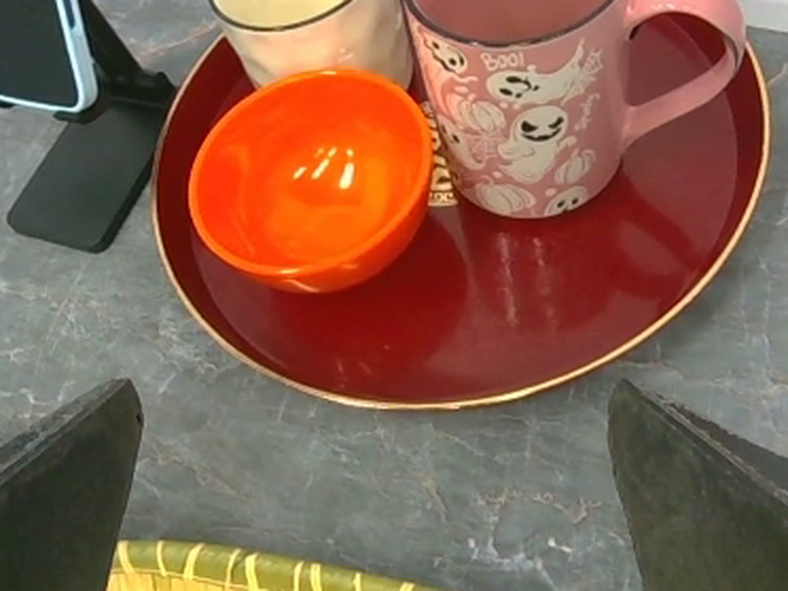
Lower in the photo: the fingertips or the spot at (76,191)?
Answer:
In the photo, the fingertips appear lower than the spot at (76,191).
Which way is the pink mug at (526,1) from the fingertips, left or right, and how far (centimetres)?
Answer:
Just about 6.0 cm right.
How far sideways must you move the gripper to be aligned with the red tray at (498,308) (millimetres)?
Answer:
Probably 54 mm right.
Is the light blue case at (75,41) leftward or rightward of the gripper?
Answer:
Confirmed: left.
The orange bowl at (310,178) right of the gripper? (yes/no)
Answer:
no
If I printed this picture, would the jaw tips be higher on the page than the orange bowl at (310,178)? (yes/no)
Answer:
No.
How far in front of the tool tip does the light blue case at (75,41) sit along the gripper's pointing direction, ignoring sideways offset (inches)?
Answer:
The light blue case at (75,41): 10.2 in.
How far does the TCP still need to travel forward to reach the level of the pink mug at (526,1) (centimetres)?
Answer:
Roughly 22.1 cm.
